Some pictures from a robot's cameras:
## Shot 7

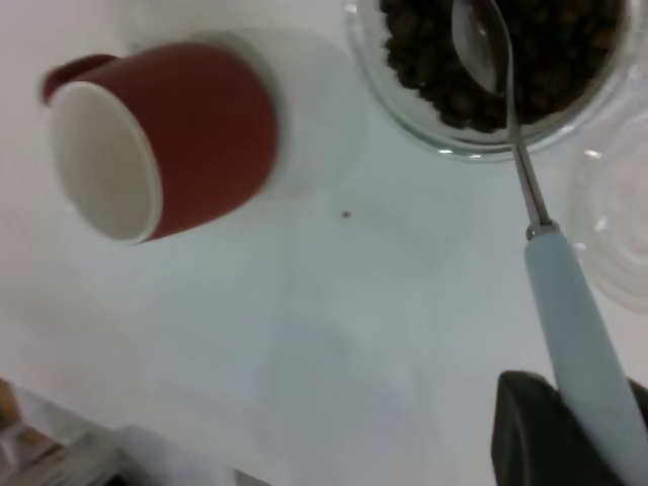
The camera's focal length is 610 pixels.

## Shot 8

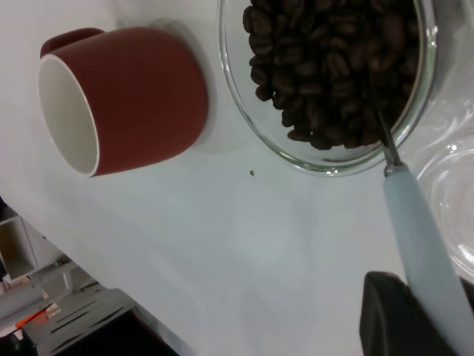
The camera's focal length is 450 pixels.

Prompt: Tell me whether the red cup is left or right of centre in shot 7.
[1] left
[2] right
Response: 1

